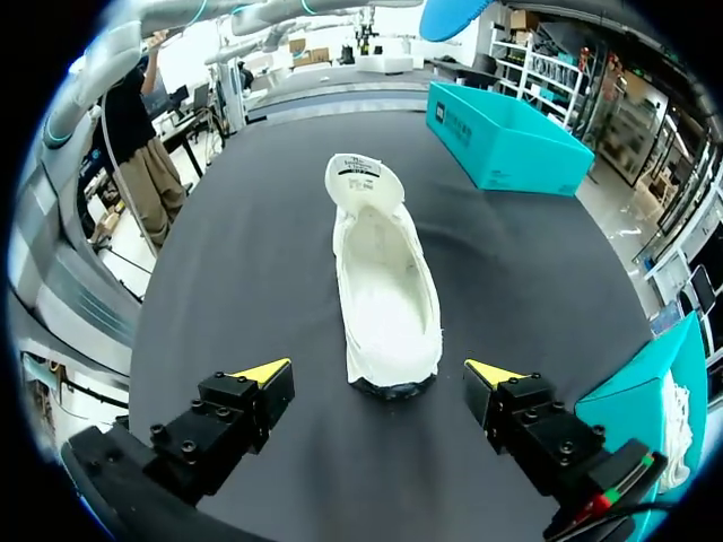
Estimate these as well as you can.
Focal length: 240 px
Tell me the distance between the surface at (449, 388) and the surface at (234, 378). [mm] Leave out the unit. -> 214
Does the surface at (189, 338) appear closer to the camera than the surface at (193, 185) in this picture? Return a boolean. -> True
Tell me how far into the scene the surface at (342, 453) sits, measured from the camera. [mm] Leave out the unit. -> 188
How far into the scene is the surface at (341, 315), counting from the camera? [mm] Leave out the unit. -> 267
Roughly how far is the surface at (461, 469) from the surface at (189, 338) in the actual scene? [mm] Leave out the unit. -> 373
